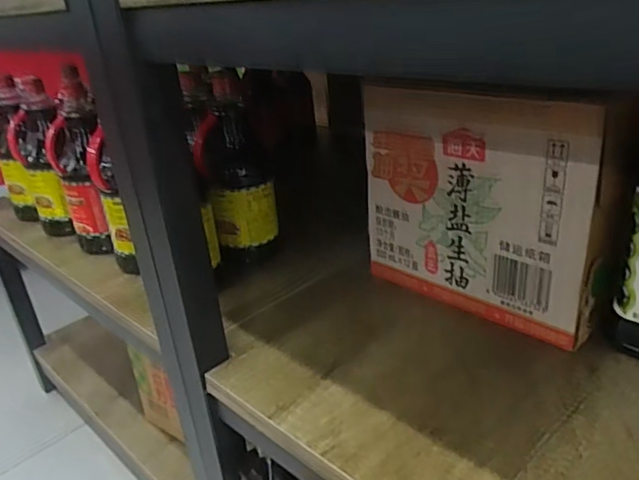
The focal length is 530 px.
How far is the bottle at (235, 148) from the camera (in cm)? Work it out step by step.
Edges: (215, 68), (255, 249)
Physical span ~ 25.5 cm
Span in the image = sqrt((255 - 215)**2 + (249 - 68)**2) = 185 px
Distance = focal length * physical span / span in the image = 530 * 25.5 / 185 = 73.1 cm
